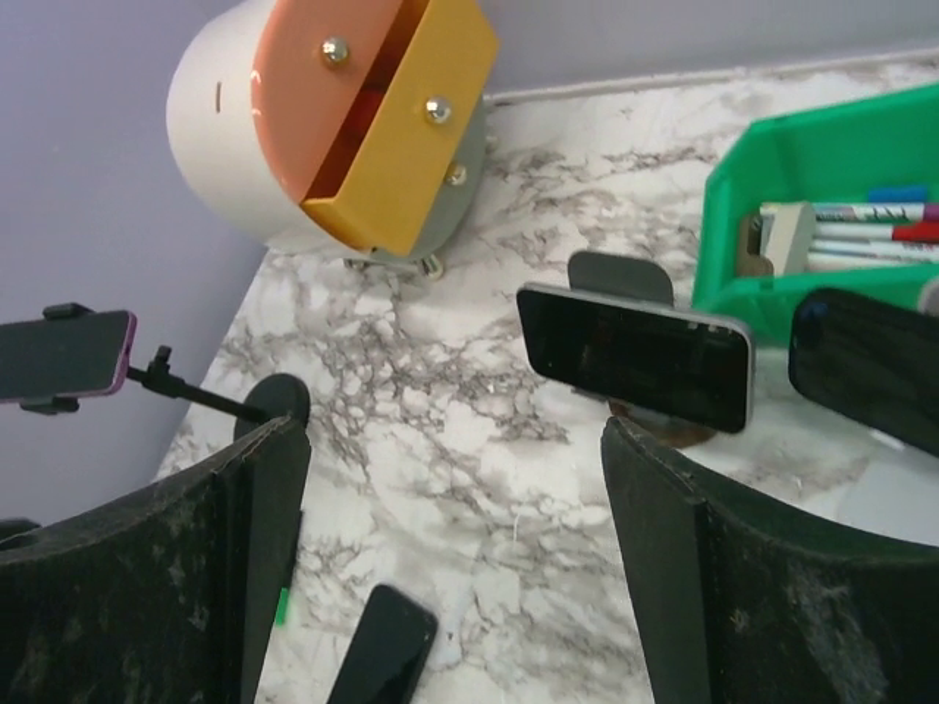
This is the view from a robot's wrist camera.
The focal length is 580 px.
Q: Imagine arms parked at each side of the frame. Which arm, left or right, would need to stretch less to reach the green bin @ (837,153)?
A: Right.
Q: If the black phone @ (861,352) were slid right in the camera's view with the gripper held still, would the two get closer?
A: No.
